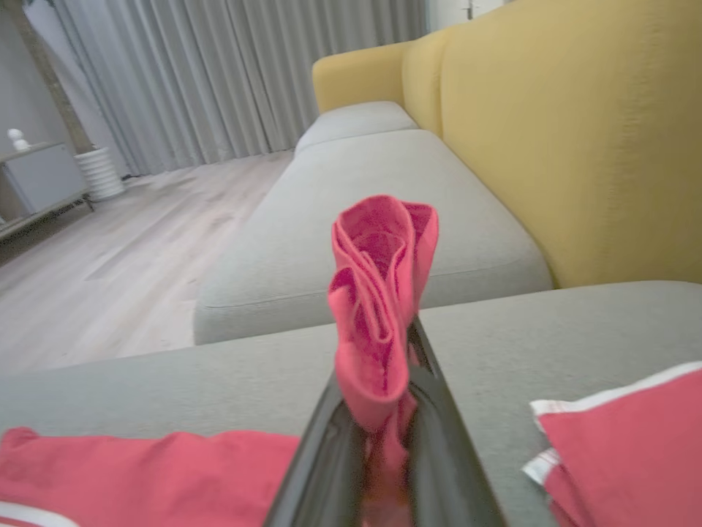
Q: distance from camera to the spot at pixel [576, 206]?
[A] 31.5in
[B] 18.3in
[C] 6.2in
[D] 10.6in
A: B
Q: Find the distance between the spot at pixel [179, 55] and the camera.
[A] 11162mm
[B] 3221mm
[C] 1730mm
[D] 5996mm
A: B
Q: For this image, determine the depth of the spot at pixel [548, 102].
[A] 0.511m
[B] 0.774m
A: A
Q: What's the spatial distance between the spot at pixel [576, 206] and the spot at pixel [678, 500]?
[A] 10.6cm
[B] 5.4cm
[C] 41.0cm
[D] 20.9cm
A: C
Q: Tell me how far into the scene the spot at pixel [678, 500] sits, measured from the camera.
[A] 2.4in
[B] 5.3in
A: B
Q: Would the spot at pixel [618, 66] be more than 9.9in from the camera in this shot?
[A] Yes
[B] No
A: A
